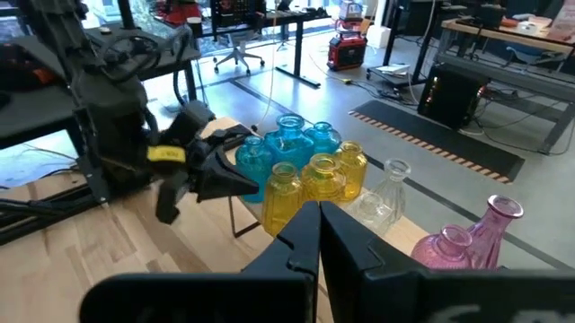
In three-dimensional space, how far apart are point (437, 104) and point (189, 78)? Measure in m.
The straight-line distance between point (437, 104) and point (189, 78) is 2.392 m.
Taking depth into account, what's the distance between point (434, 154) and point (70, 215)? Measure in m.
Point (70, 215) lies at a distance from point (434, 154) of about 2.436 m.
In this image, is point (189, 78) over 4.7 m away from the camera? Yes or no?
No.
Along the viewing direction, how far away is point (70, 215)? Measure in m.
Relative to the camera, point (70, 215) sits at a depth of 0.637 m.
Tell me if point (398, 196) is farther away than point (437, 104). Yes or no?
No.
